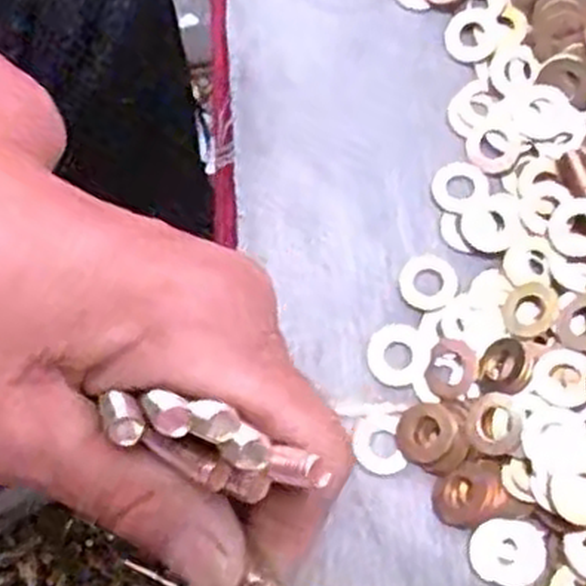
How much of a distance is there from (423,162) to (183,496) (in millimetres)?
129

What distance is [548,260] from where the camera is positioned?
0.25 meters

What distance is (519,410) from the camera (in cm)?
23.3

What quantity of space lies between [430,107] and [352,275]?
0.199 feet

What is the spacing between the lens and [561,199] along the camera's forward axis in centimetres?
25.7

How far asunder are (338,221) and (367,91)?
4.4 cm

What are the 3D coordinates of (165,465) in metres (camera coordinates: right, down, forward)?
(-0.027, 0.036, 0.194)

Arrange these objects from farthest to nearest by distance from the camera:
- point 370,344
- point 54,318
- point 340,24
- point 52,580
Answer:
point 52,580, point 340,24, point 370,344, point 54,318

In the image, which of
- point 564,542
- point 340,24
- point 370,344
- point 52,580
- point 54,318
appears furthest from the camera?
point 52,580

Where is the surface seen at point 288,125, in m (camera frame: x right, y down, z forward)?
(-0.001, -0.050, 0.278)

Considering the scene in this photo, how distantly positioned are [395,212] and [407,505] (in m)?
0.09

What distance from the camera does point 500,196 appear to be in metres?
0.26

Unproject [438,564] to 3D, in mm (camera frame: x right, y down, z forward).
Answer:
(38, 71, 232)

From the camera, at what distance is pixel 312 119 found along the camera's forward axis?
276mm

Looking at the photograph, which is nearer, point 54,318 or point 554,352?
point 54,318

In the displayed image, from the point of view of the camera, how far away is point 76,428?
190mm

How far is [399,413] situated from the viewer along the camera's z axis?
0.25 meters

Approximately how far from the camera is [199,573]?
19.3 cm

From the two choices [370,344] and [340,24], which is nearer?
[370,344]

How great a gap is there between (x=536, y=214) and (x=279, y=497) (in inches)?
4.60

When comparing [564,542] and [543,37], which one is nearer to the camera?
[564,542]

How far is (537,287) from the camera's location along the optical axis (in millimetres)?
249

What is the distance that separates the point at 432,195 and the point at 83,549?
17.34 inches
